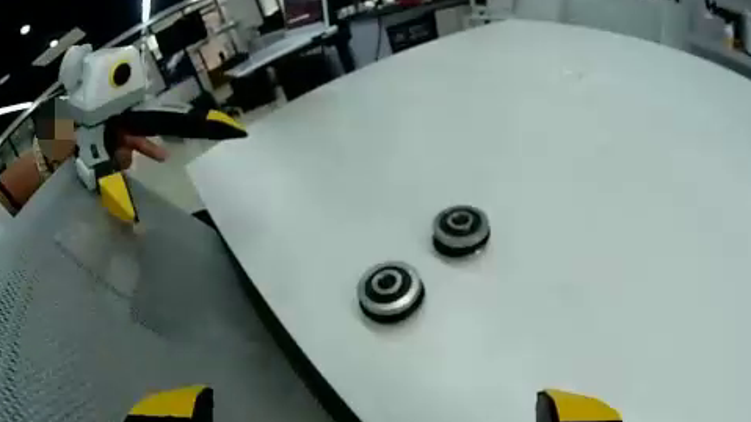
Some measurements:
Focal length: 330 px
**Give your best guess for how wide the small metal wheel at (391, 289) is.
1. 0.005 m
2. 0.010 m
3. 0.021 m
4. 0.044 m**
4. 0.044 m

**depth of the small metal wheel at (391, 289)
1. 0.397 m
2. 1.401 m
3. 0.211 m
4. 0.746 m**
3. 0.211 m

